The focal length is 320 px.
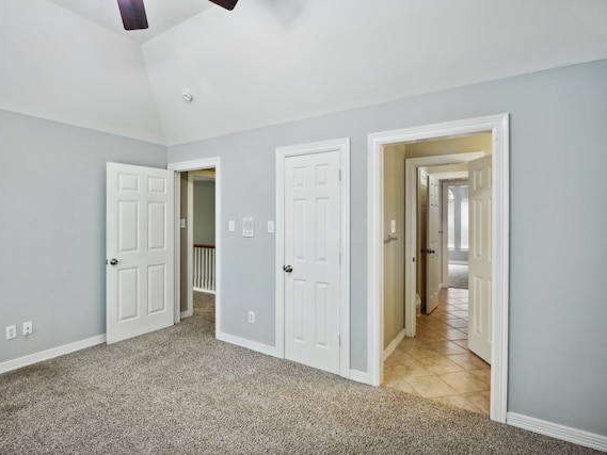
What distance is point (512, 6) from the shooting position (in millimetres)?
1904

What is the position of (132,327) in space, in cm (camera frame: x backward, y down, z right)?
(-372, 118, -202)

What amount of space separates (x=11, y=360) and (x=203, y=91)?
10.4 ft

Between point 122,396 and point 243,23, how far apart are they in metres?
3.07

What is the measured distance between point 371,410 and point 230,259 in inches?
82.7

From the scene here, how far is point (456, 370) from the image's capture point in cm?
313

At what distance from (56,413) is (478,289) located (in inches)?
153

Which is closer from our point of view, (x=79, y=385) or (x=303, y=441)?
(x=303, y=441)

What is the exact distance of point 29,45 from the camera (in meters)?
2.53

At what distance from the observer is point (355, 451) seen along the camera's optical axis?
6.38ft

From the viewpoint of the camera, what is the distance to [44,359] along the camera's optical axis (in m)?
3.11

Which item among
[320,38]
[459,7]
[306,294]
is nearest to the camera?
[459,7]

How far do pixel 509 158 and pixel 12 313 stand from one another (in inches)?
172

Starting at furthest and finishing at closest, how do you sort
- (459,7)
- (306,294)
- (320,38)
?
(306,294), (320,38), (459,7)

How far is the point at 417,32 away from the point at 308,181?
1446 mm

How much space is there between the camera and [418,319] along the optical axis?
469 centimetres

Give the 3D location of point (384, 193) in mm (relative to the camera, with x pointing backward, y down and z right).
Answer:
(-3288, -347, 820)

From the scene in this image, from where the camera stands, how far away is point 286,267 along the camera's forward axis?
3.21 m

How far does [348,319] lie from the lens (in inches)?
113

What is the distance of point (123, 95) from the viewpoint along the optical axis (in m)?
3.34

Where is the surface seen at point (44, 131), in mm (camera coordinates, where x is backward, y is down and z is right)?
(-3095, -951, -2570)

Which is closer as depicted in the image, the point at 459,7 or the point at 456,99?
the point at 459,7

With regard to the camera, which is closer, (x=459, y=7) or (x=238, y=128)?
(x=459, y=7)
